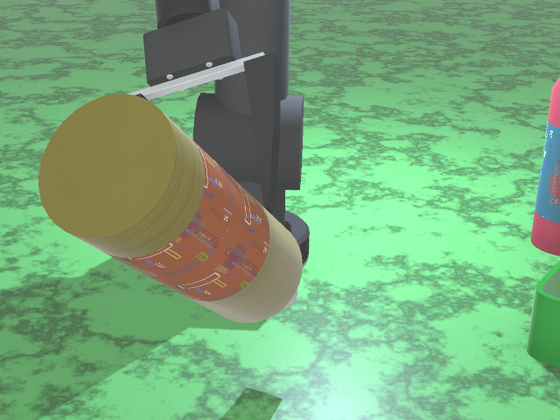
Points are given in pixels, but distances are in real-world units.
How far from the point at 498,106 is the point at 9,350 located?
1.07 meters

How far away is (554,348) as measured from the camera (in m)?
0.76

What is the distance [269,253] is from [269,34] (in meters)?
0.33

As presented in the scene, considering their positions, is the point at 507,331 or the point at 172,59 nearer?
the point at 172,59

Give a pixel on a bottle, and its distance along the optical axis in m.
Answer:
(167, 209), 0.470 m

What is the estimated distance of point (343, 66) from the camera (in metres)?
1.84

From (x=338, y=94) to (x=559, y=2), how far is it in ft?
4.57

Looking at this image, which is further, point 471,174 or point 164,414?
point 471,174

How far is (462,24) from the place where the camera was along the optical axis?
2318 mm

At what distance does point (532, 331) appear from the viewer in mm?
775

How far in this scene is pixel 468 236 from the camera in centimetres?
102.5

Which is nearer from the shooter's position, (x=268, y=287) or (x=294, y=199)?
(x=268, y=287)

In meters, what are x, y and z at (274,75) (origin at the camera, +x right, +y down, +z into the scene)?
(-0.004, -0.102, 0.639)

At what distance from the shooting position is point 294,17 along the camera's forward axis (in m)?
2.38

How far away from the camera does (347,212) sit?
1.09 metres

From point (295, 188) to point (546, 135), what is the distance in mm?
300

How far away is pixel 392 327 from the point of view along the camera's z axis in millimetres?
826

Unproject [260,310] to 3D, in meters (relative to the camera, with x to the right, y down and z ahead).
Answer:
(-0.015, 0.077, 0.645)
